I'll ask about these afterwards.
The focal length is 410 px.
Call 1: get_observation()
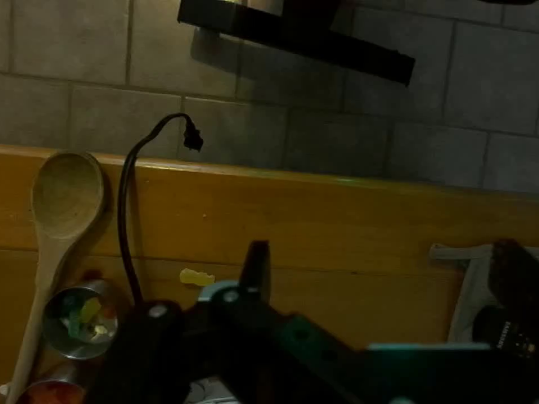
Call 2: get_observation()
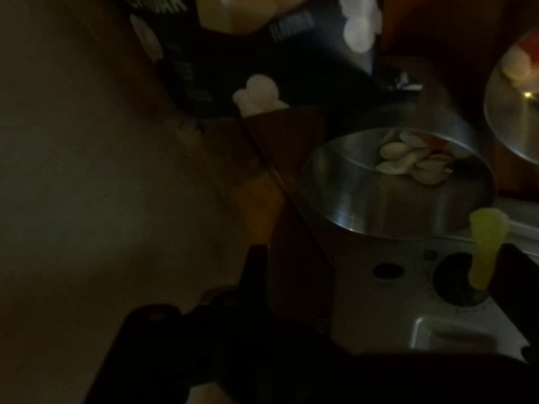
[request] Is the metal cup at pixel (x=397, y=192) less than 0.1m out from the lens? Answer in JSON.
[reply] {"result": false}
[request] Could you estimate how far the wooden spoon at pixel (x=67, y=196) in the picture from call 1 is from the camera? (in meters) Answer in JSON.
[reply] {"result_m": 0.355}
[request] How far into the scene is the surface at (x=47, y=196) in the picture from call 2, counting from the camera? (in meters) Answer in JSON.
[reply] {"result_m": 0.158}
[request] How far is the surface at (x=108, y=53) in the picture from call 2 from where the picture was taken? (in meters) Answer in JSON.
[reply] {"result_m": 0.175}
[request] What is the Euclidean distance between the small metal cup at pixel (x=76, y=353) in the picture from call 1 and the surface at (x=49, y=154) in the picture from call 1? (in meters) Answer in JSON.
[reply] {"result_m": 0.166}
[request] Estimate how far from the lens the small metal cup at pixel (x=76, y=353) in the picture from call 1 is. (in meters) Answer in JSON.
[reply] {"result_m": 0.353}
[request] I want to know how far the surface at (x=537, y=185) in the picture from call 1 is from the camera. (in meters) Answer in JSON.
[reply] {"result_m": 1.172}
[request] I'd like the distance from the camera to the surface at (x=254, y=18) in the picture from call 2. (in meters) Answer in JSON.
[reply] {"result_m": 0.119}
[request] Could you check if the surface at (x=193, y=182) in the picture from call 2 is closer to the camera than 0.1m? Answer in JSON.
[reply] {"result": false}
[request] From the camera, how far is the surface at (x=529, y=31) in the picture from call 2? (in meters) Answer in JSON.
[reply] {"result_m": 0.111}
